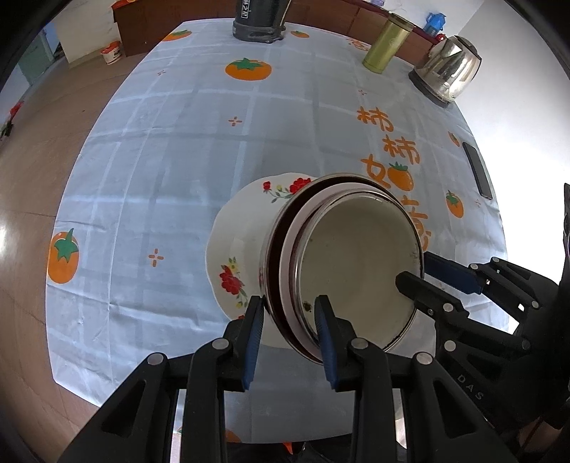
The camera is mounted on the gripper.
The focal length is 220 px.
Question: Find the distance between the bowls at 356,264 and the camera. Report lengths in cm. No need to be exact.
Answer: 16cm

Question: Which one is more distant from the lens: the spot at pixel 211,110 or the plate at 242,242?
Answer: the spot at pixel 211,110

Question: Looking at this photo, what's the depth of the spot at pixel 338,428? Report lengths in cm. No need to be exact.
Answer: 21cm

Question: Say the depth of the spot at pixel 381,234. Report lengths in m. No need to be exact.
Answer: 0.15m

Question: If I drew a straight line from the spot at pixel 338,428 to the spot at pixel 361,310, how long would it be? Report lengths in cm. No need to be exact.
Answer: 21cm

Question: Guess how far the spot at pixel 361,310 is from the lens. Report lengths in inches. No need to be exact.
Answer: 6in

